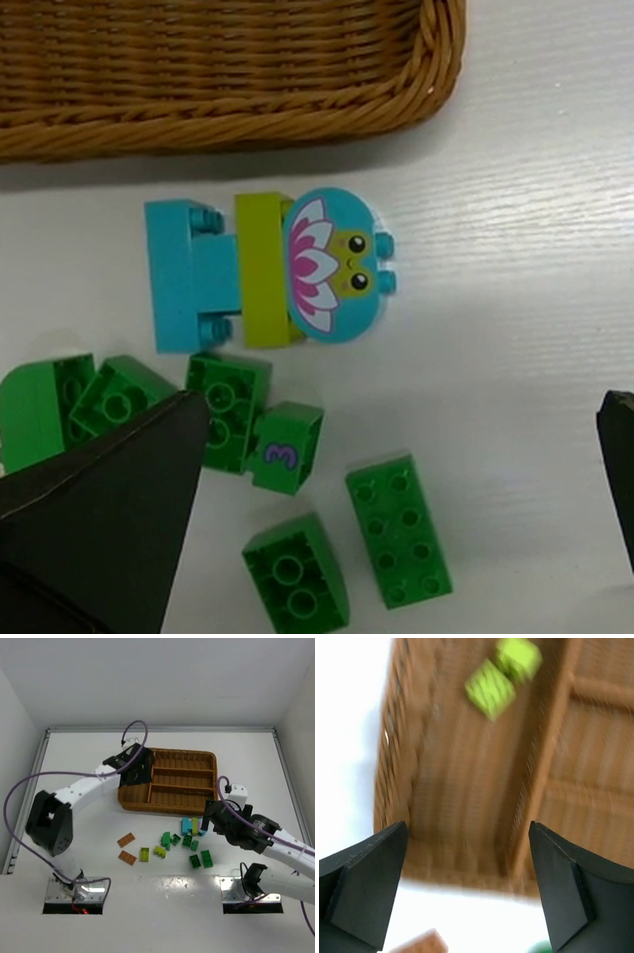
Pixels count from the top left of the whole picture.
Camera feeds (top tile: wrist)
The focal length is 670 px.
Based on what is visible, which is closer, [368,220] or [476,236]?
[368,220]

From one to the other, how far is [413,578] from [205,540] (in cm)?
9.9

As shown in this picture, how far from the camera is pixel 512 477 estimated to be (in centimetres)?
29.0

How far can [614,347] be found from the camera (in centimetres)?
27.8

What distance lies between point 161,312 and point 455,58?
0.155 metres

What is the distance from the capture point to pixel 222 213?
311mm

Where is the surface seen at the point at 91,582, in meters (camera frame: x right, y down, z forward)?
(-0.032, 0.039, 0.102)

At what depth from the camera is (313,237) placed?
0.272m

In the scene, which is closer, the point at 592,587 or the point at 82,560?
the point at 82,560

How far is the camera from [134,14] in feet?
1.014

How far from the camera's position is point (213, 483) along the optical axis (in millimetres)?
319

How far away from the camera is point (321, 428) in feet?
1.007

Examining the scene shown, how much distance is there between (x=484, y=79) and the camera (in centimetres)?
28.4

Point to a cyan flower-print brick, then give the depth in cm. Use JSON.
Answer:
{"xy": [340, 264], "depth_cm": 27.0}

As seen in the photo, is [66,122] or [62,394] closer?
[66,122]

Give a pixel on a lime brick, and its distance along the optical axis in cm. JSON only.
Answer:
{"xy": [261, 269], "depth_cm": 27.7}

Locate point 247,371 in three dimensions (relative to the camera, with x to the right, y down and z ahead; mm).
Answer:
(-29, 24, 299)

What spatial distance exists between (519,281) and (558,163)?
55 mm

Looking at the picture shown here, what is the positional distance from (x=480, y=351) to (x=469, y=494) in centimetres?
6.5
